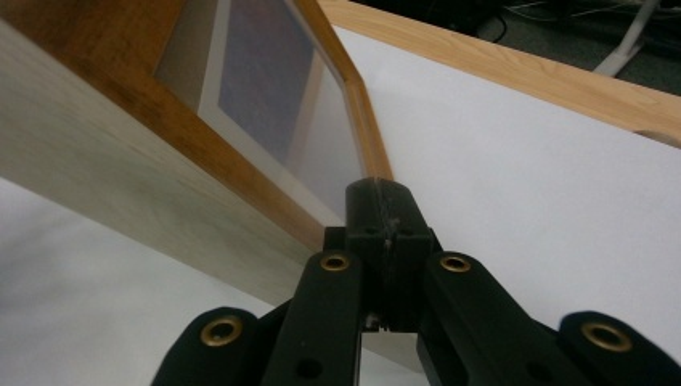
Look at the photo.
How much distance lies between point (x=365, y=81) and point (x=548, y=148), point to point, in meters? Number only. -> 0.174
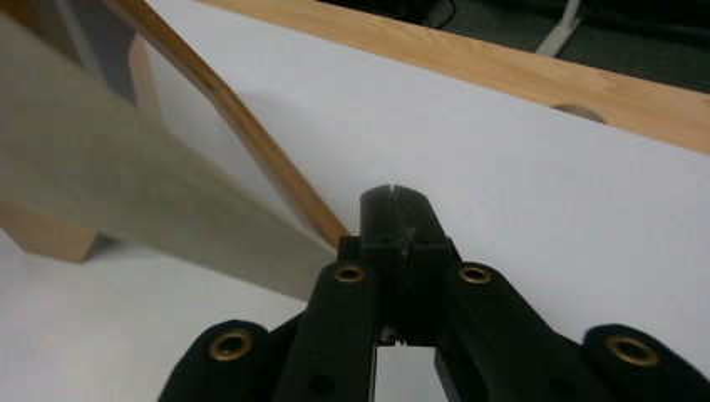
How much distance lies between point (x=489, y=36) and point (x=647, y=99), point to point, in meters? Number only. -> 1.330
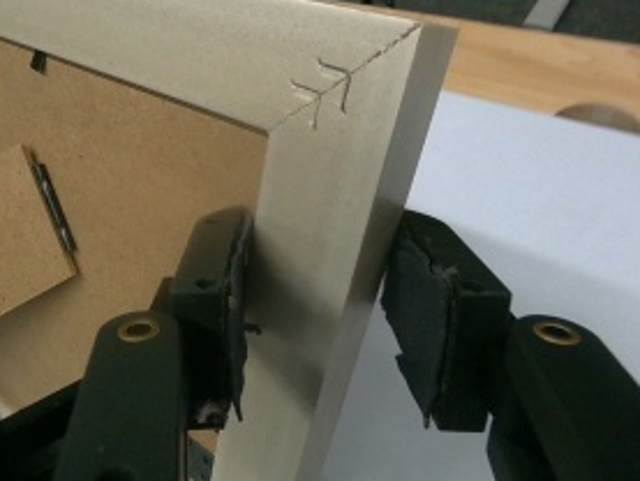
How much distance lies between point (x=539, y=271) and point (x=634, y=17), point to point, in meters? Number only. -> 1.356
